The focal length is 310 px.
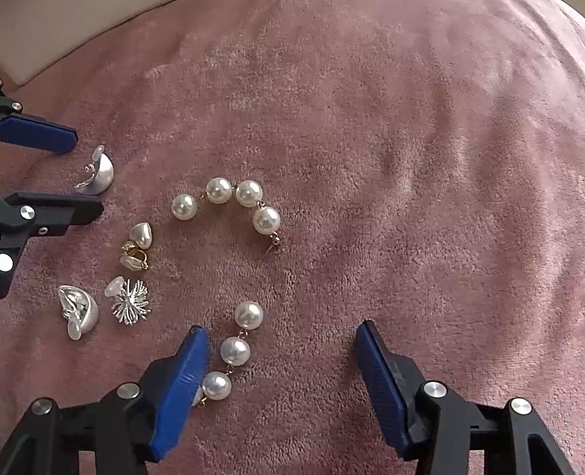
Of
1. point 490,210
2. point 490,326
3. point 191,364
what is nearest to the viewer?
point 191,364

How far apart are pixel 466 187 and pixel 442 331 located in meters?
0.077

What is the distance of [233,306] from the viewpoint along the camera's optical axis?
122 mm

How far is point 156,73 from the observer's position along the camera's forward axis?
0.167 metres

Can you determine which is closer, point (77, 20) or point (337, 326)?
point (337, 326)

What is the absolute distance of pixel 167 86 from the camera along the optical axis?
0.535ft

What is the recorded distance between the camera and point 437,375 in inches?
4.12

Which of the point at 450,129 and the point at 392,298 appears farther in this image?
the point at 450,129

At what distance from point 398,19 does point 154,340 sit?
0.865 feet

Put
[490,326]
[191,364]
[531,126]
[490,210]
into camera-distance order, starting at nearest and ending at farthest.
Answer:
[191,364]
[490,326]
[490,210]
[531,126]

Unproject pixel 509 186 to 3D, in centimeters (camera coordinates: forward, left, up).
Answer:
(14.1, -12.1, 3.0)

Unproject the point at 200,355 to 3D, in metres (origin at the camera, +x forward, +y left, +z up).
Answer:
(0.100, 0.032, -0.041)

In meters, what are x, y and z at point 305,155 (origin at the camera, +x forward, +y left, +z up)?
(0.145, -0.006, 0.039)

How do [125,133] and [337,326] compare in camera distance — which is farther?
[125,133]

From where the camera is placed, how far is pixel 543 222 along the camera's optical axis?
13.1cm

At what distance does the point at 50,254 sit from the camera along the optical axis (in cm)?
12.7

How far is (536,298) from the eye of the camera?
11.3 cm

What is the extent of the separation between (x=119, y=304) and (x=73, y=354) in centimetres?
3.6

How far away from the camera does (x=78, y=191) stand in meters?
0.138

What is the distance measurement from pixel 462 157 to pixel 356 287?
0.096 metres

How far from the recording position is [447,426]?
5.7cm

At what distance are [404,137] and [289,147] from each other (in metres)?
0.061

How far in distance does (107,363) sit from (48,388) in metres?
0.041
